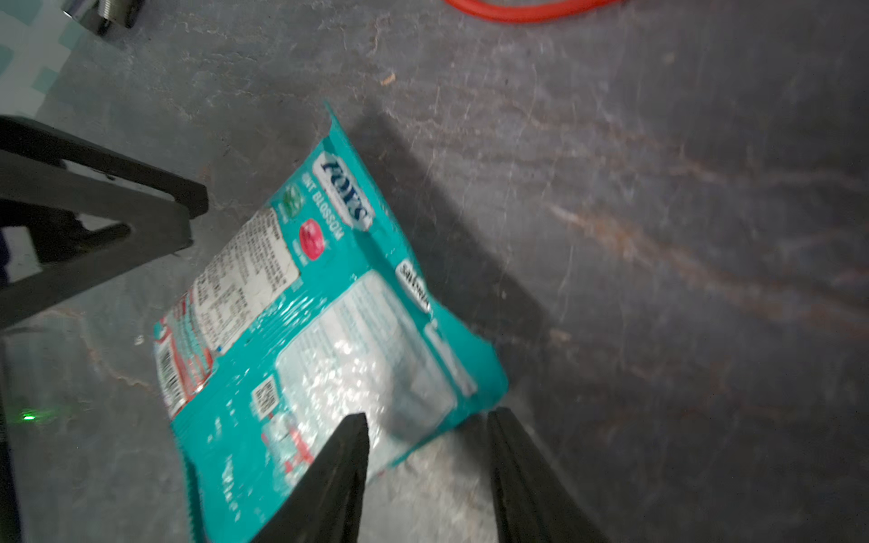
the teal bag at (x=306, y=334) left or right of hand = left
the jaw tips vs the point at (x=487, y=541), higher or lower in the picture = higher
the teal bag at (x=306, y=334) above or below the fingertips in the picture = above
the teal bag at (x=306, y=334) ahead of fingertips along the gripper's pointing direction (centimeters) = 3.5
